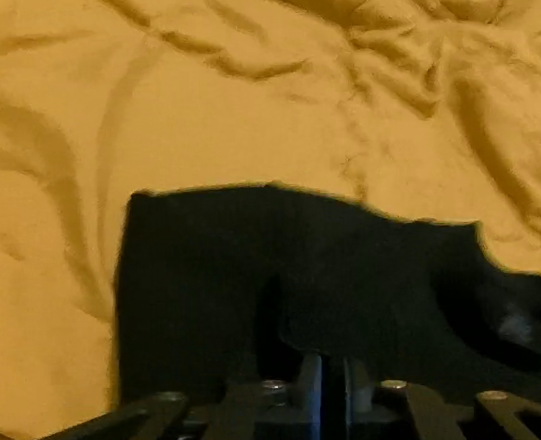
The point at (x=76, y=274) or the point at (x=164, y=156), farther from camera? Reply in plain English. The point at (x=164, y=156) is deeper.
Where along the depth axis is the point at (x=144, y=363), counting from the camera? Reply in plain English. Its depth is about 16.9 centimetres.
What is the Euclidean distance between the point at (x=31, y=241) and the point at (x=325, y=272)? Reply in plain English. It comes to 15.5 centimetres.
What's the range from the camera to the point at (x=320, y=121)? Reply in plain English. Close to 39.2 centimetres.
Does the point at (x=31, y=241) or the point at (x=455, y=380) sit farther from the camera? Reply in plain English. That's the point at (x=455, y=380).
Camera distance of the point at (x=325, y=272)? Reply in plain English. Somewhere near 25.5 centimetres.
